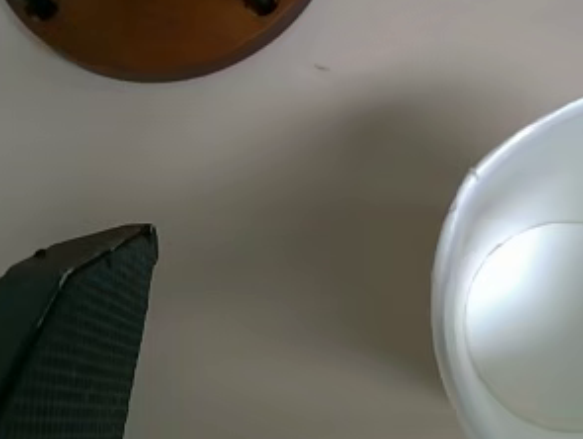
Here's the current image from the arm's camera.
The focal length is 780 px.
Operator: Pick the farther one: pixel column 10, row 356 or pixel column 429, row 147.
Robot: pixel column 429, row 147
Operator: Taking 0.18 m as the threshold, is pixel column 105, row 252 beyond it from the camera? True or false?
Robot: False.
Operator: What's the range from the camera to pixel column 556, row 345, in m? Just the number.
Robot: 0.204
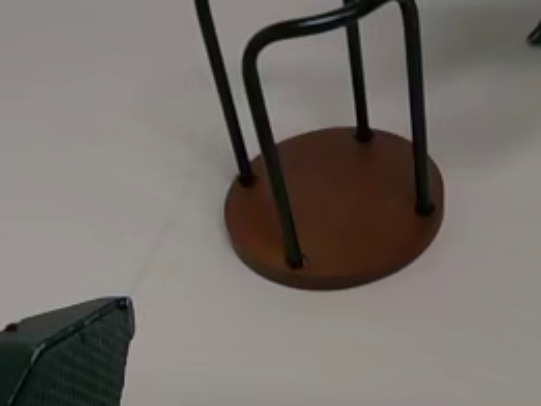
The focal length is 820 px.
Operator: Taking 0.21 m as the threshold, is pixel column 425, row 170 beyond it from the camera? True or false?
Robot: True.
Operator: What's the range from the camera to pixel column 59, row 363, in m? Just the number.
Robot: 0.080
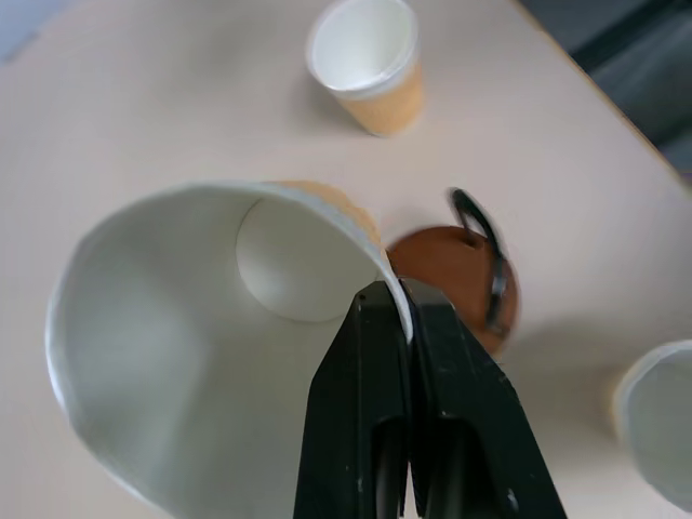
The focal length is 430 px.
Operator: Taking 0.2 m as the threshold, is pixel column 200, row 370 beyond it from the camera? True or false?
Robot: False.
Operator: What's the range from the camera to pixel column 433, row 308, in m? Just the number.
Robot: 0.074
